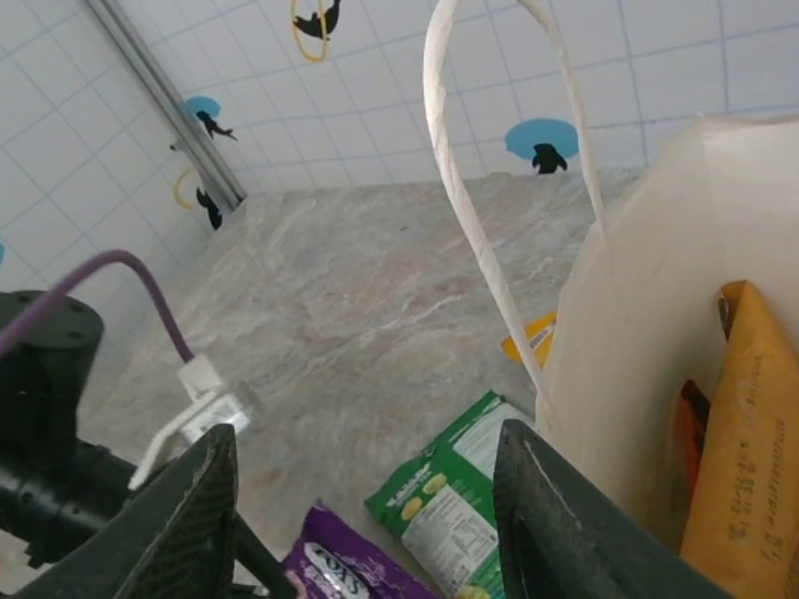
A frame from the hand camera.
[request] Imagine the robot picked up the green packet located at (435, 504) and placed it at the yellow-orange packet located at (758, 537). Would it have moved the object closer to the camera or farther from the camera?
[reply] Closer
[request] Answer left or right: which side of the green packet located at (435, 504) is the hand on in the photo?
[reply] Left
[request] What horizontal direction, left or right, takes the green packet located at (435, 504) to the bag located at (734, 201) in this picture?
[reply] Right
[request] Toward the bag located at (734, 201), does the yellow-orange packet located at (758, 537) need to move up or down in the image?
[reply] Up
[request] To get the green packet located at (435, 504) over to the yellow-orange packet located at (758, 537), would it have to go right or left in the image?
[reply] Right
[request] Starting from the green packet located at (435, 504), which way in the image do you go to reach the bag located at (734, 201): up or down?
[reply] Up
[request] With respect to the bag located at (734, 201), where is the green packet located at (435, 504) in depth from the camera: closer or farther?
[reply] Farther
